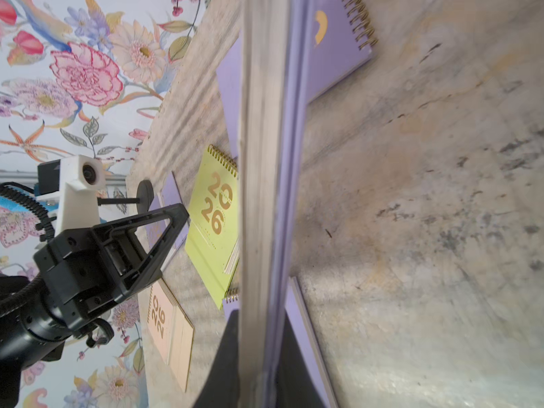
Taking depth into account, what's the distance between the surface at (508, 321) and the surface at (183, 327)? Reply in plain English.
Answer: They're about 49.8 centimetres apart.
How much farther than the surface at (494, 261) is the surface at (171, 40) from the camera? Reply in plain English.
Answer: Looks like 28.1 centimetres.
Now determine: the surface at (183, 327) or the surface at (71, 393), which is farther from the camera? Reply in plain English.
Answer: The surface at (71, 393).
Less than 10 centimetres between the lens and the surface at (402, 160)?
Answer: No.
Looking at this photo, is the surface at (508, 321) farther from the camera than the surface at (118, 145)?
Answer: No.
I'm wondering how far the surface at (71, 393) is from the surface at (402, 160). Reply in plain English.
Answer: ~94.6 centimetres
